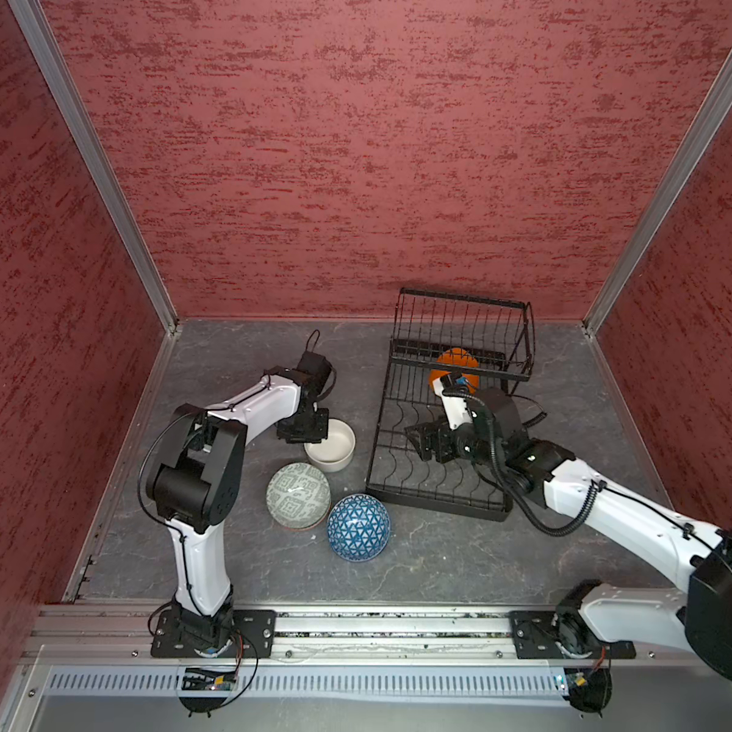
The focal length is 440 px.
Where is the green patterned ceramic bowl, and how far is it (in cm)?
(299, 495), 87.0 cm
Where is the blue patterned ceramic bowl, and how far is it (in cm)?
(358, 526), 84.5 cm
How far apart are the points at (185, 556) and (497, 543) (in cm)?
57.7
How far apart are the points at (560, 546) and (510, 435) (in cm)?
37.3
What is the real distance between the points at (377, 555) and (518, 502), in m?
0.295
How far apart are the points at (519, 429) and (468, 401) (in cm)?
8.3
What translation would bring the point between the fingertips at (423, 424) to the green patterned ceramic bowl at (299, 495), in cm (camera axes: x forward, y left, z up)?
3.3, 23.8, -14.4
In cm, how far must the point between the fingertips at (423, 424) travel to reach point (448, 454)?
10.5
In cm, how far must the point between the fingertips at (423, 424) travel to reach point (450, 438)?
10.6
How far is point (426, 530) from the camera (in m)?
0.872
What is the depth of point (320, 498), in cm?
86.0
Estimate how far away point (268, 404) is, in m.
0.630
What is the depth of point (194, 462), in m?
0.542
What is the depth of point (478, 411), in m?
0.639
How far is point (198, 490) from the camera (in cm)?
51.2
